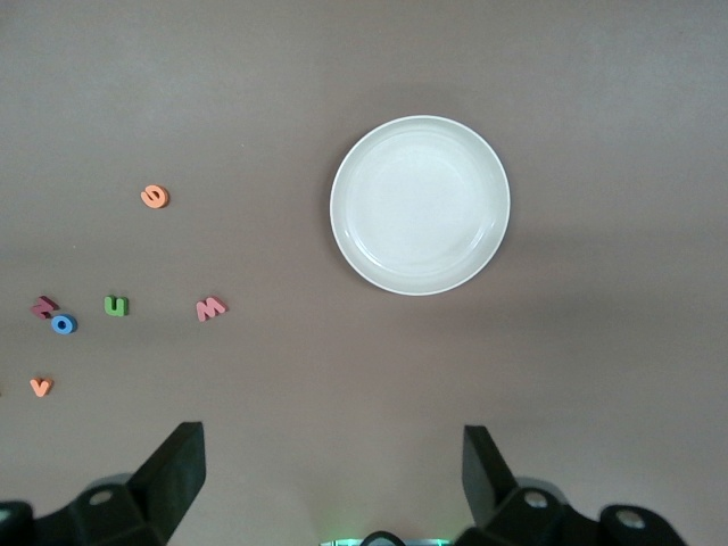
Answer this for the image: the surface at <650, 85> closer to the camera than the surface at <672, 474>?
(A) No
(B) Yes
(B)
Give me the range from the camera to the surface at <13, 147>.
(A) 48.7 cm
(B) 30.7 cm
(A)
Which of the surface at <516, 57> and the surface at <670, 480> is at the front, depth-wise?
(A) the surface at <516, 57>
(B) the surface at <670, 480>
(A)
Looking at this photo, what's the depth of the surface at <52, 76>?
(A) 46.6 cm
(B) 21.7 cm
(A)
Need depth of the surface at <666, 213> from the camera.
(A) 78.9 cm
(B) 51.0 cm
(B)
